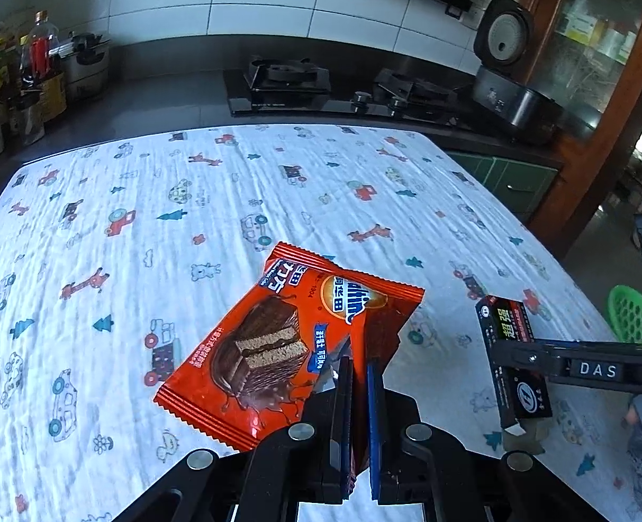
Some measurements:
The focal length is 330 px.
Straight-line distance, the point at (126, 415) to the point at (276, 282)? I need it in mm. 138
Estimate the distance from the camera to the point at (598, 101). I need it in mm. 768
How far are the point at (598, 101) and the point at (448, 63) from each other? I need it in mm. 624
